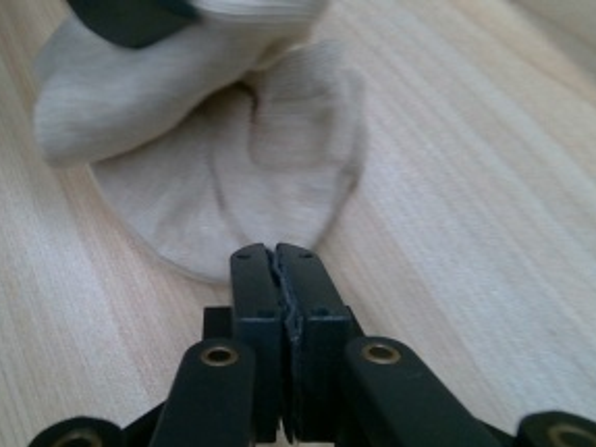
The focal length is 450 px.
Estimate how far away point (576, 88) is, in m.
0.127
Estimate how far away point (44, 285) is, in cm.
13.1
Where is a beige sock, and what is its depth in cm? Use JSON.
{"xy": [239, 181], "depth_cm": 12.0}
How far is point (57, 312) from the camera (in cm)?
12.8
